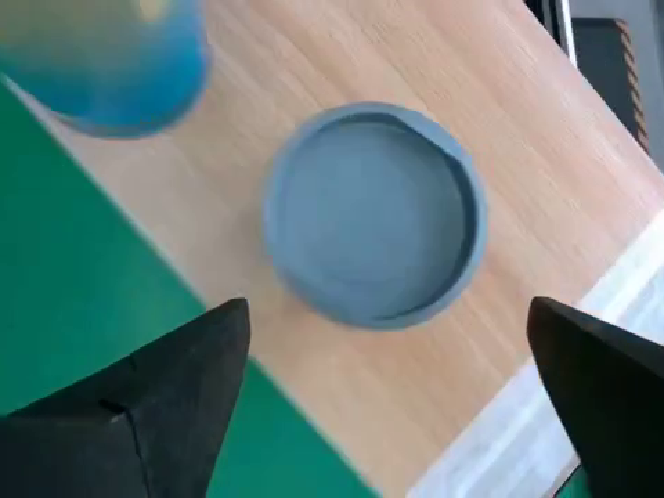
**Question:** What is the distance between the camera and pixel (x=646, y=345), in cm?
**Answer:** 7.9 cm

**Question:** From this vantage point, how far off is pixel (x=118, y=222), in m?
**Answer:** 0.181 m

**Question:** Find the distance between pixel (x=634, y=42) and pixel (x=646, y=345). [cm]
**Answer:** 174.5 cm

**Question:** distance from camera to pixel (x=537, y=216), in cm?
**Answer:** 20.0 cm

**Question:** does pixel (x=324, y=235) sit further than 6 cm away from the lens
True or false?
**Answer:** True

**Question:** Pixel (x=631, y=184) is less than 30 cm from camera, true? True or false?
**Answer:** True

